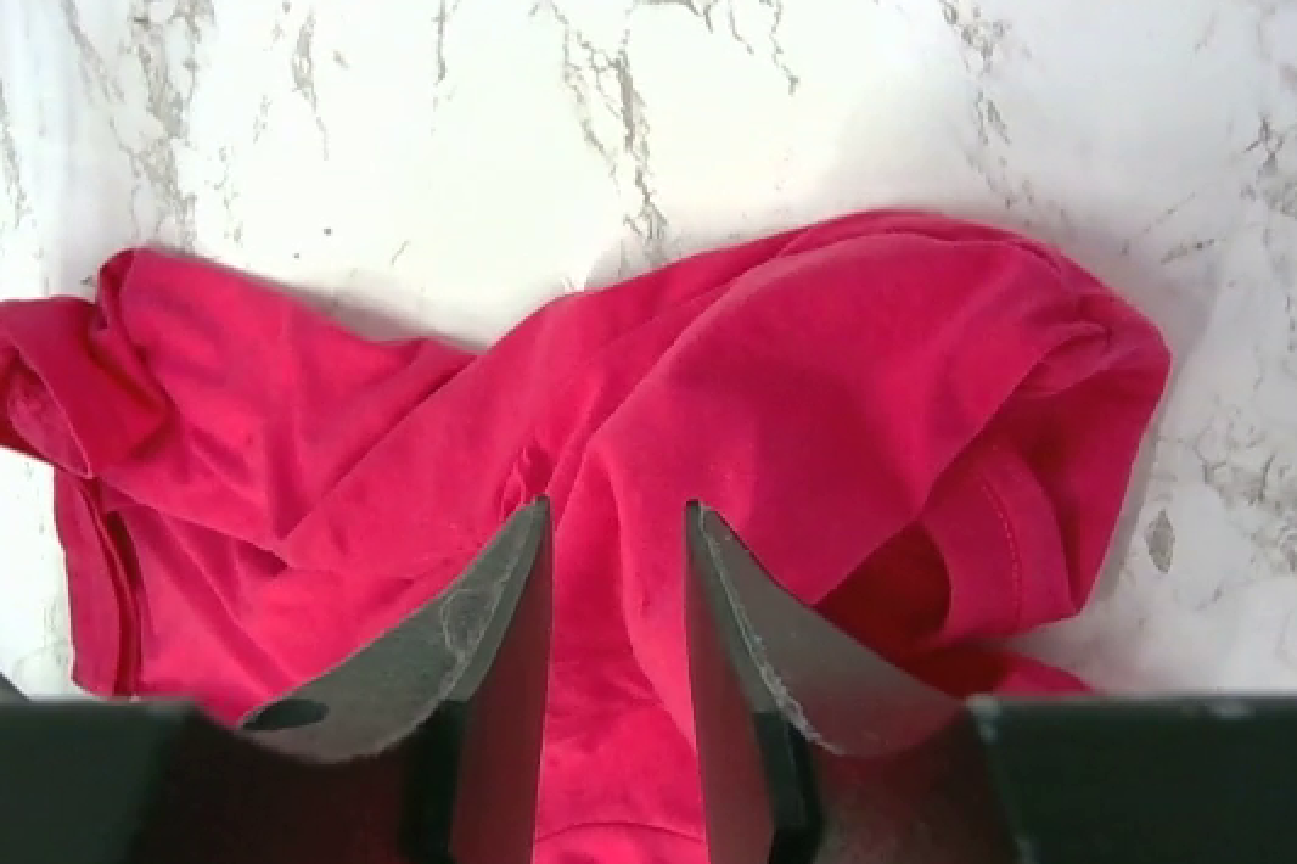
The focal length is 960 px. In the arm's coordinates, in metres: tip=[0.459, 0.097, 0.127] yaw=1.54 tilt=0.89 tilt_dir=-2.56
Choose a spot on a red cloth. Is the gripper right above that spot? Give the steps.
Red cloth: pixel (906, 395)
Spot straight below the gripper: (817, 441)
Error right in the picture ~ 0.016 m
Error up in the picture ~ 0.010 m
Picture right, in the arm's axes = (cos(yaw), sin(yaw)) = (cos(1.54), sin(1.54)) = (0.031, 1.000)
Picture up, in the arm's axes = (-sin(yaw), cos(yaw)) = (-1.000, 0.031)
Move = error right * picture right + error up * picture up = 0.016 * (0.031, 1.000) + 0.010 * (-1.000, 0.031) = (-0.010, 0.016) m
Target = tip + move = (0.459, 0.097) + (-0.010, 0.016) = (0.449, 0.113) m
Length of the move = sqrt((-0.010)**2 + 0.016**2) = 0.019 m
Lined up (within 0.02 m)? 0.019 < 0.02, so yes
